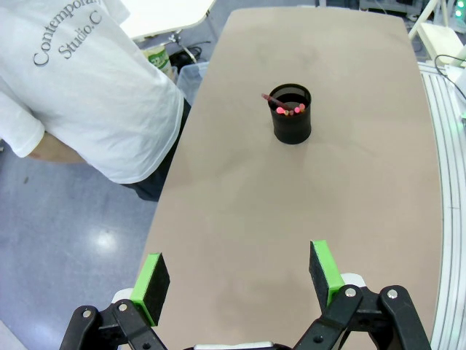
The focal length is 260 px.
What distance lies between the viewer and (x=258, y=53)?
687mm

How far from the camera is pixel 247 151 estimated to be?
0.569 metres

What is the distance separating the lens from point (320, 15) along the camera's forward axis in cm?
70.6

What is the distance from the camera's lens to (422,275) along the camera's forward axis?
1.242 feet

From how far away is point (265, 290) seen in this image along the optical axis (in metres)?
0.446

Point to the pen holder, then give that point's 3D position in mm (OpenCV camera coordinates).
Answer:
(294, 117), at (109, -114, 463)

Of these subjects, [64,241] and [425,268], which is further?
[64,241]

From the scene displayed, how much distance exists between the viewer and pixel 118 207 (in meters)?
1.748

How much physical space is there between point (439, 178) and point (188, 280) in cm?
55.8

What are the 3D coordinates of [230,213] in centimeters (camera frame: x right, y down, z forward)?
(-0.9, 6.6, 52.2)

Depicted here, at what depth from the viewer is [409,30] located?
1714 millimetres

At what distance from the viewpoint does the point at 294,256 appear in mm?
458

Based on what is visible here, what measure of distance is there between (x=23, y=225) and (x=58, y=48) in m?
2.428

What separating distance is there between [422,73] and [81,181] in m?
2.324

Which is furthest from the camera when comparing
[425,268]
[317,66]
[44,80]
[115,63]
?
[317,66]

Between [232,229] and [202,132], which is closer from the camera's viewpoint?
[232,229]

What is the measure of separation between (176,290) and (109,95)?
1.527ft

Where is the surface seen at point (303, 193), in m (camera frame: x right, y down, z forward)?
(0.133, 0.025, 0.503)
